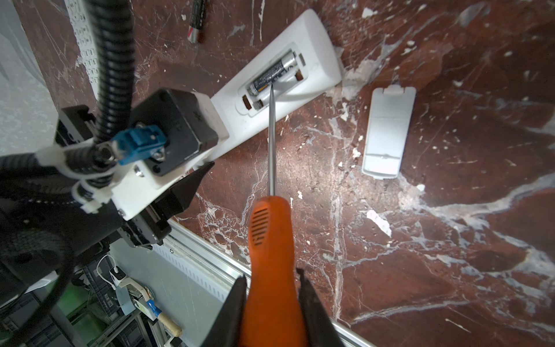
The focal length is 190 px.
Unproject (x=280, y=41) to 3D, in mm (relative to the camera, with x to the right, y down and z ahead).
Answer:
(7, -87, 136)

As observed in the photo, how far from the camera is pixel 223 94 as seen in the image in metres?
0.177

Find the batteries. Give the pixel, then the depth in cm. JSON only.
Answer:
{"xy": [272, 74], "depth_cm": 15.1}

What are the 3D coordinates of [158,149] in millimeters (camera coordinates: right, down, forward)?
(-52, -11, 91)

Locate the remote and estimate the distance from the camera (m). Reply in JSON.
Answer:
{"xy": [315, 36], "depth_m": 0.128}

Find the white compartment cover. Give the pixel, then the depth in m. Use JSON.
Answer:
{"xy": [387, 132], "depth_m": 0.140}

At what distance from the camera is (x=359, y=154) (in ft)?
0.516

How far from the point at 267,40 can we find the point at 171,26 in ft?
0.395

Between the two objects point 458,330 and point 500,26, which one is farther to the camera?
point 458,330

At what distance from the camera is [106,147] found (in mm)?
74

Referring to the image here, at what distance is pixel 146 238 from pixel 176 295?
44.8 cm

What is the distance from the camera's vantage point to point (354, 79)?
0.463ft

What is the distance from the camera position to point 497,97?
11.0 cm

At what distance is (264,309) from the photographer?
6.6cm

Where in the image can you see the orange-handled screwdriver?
(270, 240)

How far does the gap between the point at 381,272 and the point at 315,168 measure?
11.2cm

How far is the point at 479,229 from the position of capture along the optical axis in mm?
135

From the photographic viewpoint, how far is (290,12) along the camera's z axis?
14.6 centimetres

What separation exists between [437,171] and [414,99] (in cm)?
4.9

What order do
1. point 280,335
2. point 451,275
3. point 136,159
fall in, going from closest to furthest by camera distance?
1. point 280,335
2. point 136,159
3. point 451,275

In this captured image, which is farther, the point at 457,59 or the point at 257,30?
the point at 257,30
